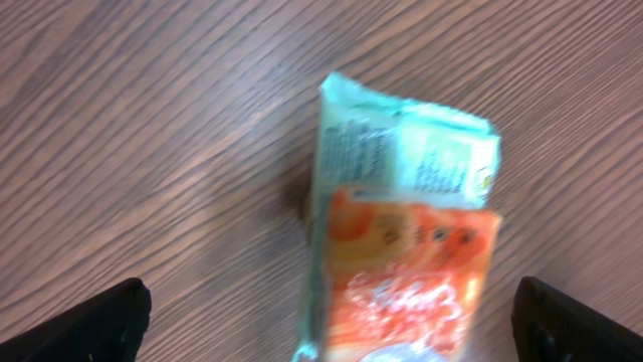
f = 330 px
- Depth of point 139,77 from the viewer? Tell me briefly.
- Approximately 8.4 inches.
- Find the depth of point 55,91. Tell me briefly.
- 8.3 inches, roughly.
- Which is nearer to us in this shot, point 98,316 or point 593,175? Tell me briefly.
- Point 98,316, I think.
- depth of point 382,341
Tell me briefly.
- Around 4.5 inches.
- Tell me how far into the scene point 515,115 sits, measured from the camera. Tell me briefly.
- Maybe 9.6 inches.
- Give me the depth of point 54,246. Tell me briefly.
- Point 54,246 sits about 8.8 inches away.
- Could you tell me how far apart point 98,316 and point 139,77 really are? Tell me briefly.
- Looks like 7.3 inches.
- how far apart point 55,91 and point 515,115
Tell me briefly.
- I get 12.6 inches.
